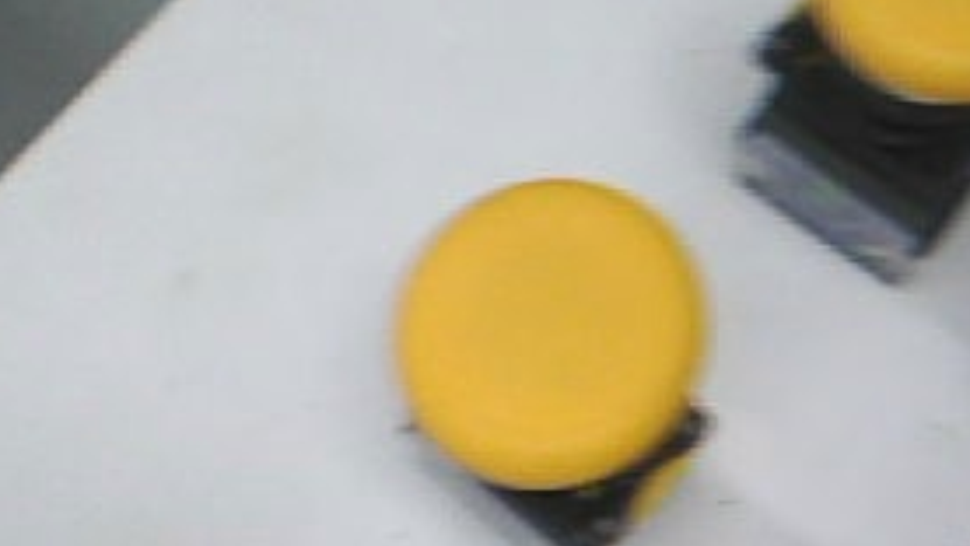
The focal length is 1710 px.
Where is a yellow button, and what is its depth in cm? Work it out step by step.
Position in the image: (548, 313)
Edges: (397, 334), (705, 334)
Size in the image = 705 − 397 = 308 px
Real size ≈ 3.7 cm
Distance from the camera = focal length × real size / size in the image = 1710 × 3.7 / 308 = 20.5 cm
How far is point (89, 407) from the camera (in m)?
0.275
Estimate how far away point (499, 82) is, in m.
0.291
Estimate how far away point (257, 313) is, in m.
0.280
